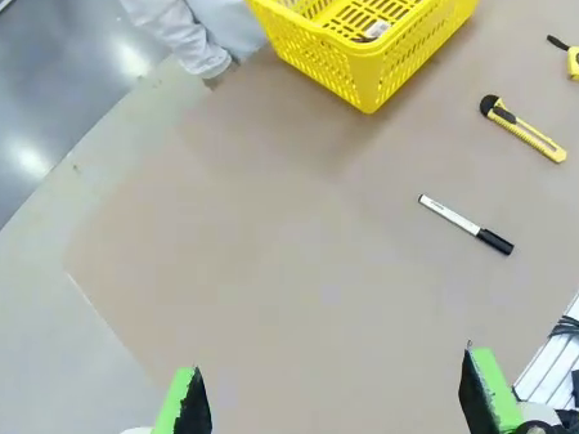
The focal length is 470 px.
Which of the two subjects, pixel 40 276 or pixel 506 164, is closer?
pixel 506 164

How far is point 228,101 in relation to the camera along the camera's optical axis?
70.0 cm

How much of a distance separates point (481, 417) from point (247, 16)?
77.0 cm

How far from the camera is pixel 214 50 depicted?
0.81m

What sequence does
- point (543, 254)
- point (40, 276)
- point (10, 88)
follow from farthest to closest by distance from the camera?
point (10, 88)
point (40, 276)
point (543, 254)

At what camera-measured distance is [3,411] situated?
1494 mm

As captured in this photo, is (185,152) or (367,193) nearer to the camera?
(367,193)

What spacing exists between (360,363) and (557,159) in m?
0.38

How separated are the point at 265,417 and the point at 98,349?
1217 millimetres

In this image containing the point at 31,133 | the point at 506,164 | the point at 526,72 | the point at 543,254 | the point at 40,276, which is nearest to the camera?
the point at 543,254

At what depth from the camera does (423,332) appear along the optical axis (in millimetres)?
530

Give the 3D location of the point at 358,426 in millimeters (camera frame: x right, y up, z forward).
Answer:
(80, -246, 504)

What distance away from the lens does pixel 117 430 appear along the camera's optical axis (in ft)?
4.61

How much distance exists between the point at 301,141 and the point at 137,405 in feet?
3.94

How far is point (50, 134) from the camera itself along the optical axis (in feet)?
6.41

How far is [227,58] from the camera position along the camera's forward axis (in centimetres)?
83.1

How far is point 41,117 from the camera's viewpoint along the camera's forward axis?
6.590 feet

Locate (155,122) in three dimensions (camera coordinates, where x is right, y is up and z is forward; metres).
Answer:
(-0.555, 0.389, 1.846)

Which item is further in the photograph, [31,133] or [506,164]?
[31,133]

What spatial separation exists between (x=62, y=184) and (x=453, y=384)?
1793 millimetres

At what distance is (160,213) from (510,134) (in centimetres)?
51.1

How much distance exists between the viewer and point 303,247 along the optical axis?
59.5 cm

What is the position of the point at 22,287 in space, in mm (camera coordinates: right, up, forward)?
(-1094, -284, 1678)
